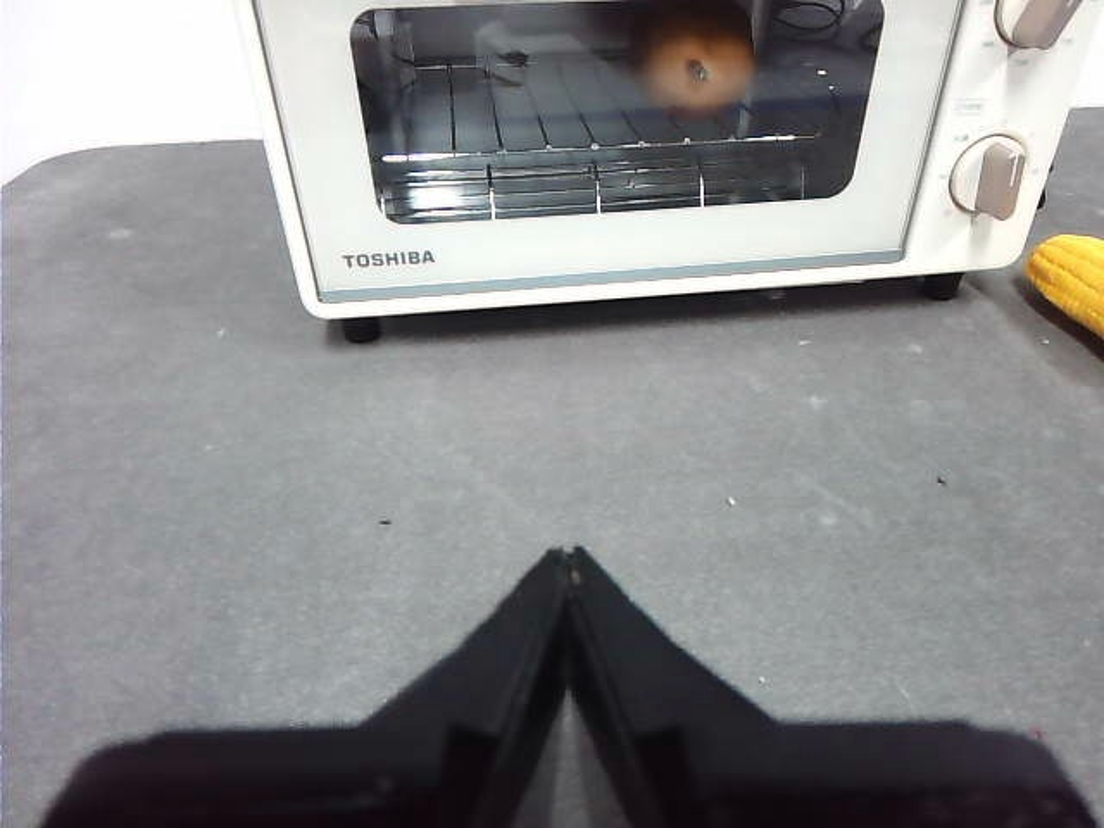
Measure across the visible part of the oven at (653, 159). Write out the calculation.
True size ≈ 35.4 cm
Edges: (269, 159), (1051, 159)
Size in pixels = 1051 - 269 = 782 px
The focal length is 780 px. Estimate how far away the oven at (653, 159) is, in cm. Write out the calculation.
Depth = focal length * true size / size in pixels = 780 * 35.4 / 782 = 35.3 cm
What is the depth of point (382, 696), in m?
0.23
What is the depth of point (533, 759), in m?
0.09
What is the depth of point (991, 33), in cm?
33.3
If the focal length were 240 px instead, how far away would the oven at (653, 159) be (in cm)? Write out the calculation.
Depth = focal length * true size / size in pixels = 240 * 35.4 / 782 = 10.9 cm
